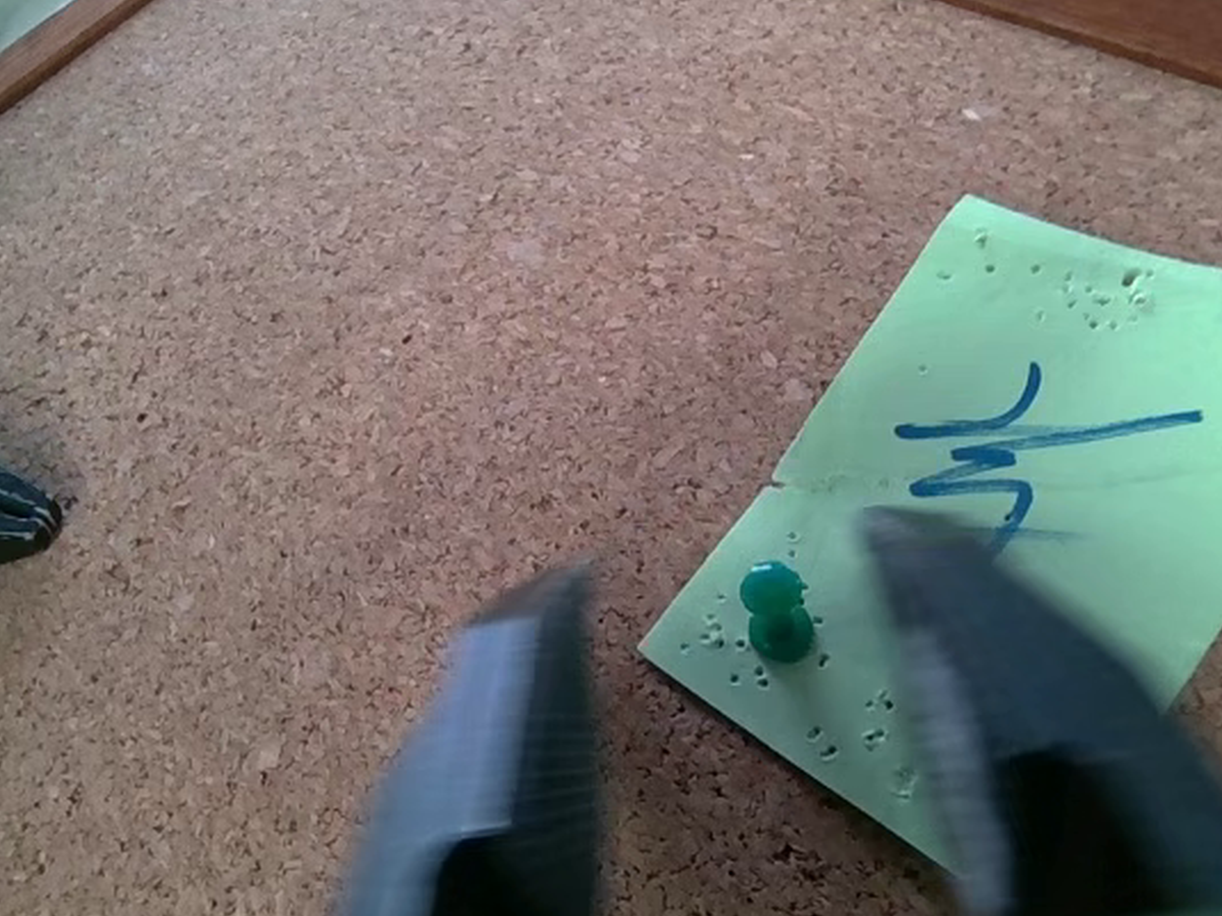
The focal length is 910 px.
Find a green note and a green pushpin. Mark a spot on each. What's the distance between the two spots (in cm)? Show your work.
Green note: pixel (1056, 489), depth ≈ 11.4 cm
Green pushpin: pixel (775, 613), depth ≈ 10.4 cm
Difference across the image ≈ 4.0 cm
Depth difference = 11.4 − 10.4 = 1.0 cm
Total distance = √(difference across the image² + depth difference²) = √(4.0² + 1.0²) = 4.1 cm
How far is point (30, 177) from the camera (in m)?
0.19
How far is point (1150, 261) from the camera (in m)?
0.13
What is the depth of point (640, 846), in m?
0.10
